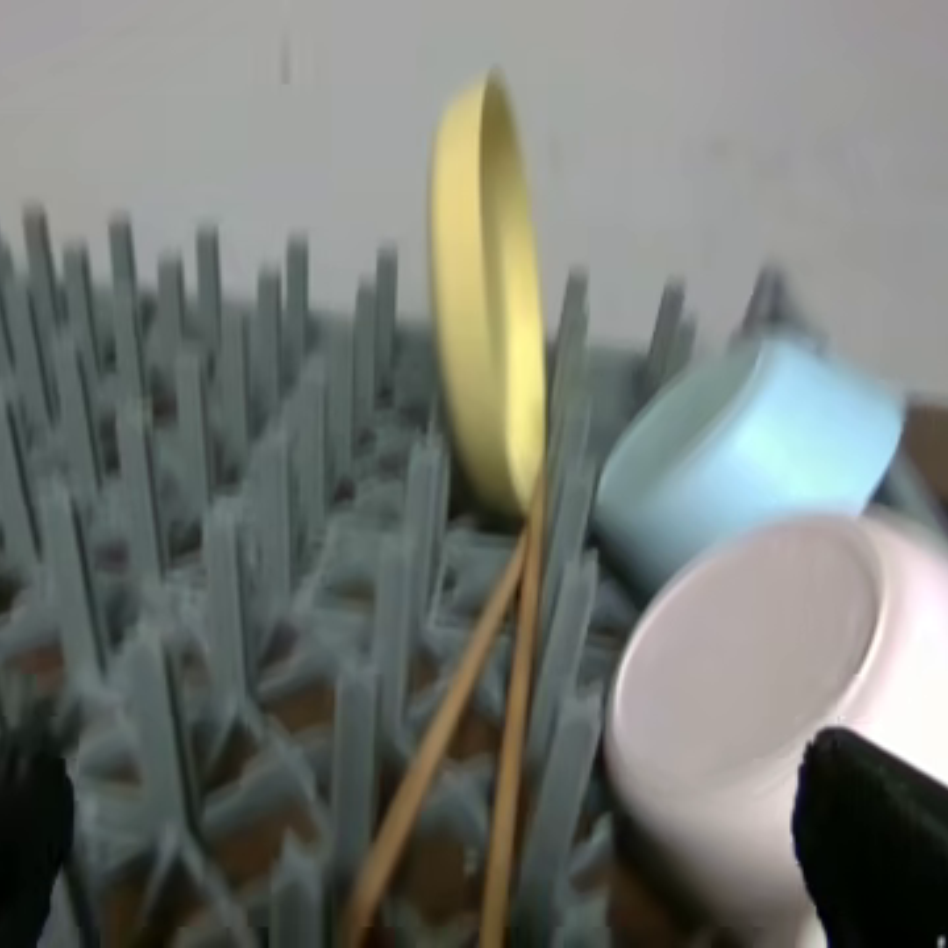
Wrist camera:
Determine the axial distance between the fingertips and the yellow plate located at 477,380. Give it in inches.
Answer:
8.5 inches
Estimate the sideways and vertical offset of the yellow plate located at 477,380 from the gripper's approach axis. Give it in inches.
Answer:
Right by 0.8 inches; down by 1.2 inches
